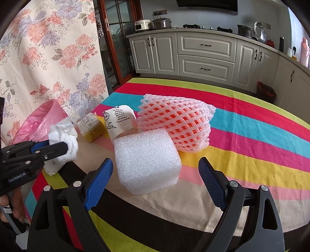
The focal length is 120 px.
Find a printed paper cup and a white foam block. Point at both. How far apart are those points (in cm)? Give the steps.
Printed paper cup: at (119, 120), depth ≈ 18.1 cm
White foam block: at (147, 161), depth ≈ 10.8 cm
Difference in the image plane ≈ 6.5 cm
Depth difference = 18.1 − 10.8 = 7.3 cm
Distance = √(difference in the image plane² + depth difference²) = √(6.5² + 7.3²) = 9.8 cm
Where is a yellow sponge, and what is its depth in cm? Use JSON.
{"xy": [90, 128], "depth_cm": 21.5}
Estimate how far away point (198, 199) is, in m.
0.129
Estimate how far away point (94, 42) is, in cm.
42.3
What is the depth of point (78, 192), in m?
0.061
